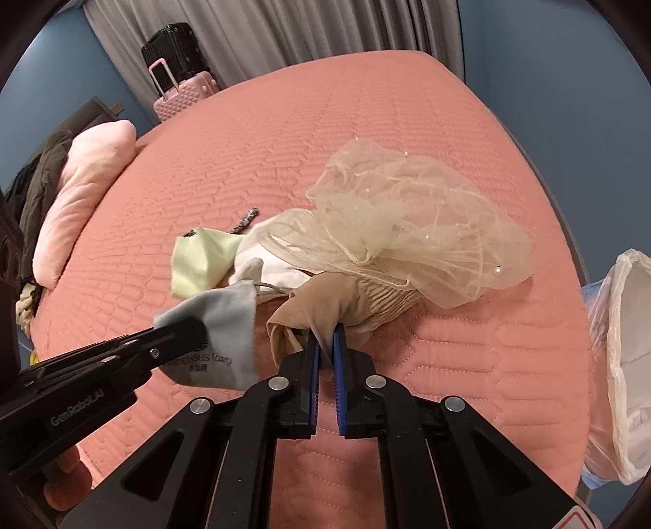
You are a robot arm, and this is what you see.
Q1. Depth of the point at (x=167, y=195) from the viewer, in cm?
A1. 38.8 cm

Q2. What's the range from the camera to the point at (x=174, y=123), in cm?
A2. 85.9 cm

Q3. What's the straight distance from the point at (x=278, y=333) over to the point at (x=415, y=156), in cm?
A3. 22.7 cm

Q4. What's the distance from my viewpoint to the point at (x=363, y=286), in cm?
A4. 14.2 cm

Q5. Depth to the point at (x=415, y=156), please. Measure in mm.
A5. 238 mm

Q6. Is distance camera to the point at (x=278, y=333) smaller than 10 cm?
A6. No

